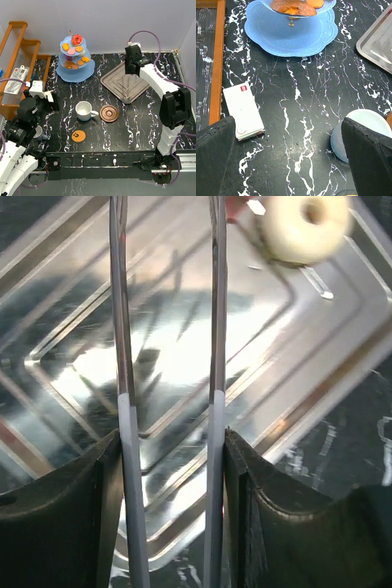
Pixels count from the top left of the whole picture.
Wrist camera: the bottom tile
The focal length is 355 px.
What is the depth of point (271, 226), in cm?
26.4
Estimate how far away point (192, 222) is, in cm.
27.8
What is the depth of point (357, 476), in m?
0.319
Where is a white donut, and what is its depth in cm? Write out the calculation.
Position in the image: (302, 224)
Edge pixels: (262, 231), (349, 231)
Size in the image = 349 - 262 = 87 px
True size ~ 6.6 cm
Distance from the camera = focal length * true size / size in the image = 355 * 6.6 / 87 = 26.9 cm
